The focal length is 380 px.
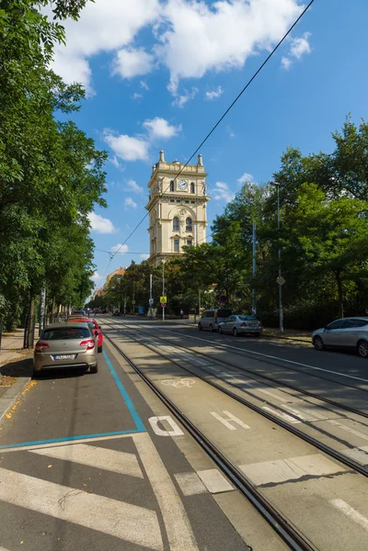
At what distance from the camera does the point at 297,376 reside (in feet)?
32.3

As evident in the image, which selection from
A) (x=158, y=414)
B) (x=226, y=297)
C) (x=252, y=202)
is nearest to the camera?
(x=158, y=414)

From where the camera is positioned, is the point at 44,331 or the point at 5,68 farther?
the point at 44,331

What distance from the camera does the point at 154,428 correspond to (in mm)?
5777

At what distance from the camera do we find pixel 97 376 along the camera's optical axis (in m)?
10.1

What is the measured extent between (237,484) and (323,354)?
11589 millimetres

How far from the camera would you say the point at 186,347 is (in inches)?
675

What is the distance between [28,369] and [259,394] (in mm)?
7126

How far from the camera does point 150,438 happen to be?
532cm

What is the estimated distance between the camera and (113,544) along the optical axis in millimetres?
2969

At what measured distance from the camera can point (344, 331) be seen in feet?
48.5

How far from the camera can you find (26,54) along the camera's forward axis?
5586mm

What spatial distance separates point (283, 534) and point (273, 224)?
23112mm

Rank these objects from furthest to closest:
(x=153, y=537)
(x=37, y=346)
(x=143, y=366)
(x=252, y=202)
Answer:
(x=252, y=202), (x=143, y=366), (x=37, y=346), (x=153, y=537)

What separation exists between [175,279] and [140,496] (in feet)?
201

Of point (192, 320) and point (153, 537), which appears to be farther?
point (192, 320)

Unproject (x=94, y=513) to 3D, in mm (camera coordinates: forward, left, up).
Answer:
(3400, 807, -2147)

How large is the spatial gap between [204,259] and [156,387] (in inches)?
1163

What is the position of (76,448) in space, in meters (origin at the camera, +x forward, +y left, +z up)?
(4.96, 1.41, -2.28)

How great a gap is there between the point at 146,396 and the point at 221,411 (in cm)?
188

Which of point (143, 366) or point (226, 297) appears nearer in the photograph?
point (143, 366)

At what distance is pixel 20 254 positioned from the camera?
8938 mm

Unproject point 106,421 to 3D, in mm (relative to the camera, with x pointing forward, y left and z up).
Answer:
(6133, 1261, -2380)
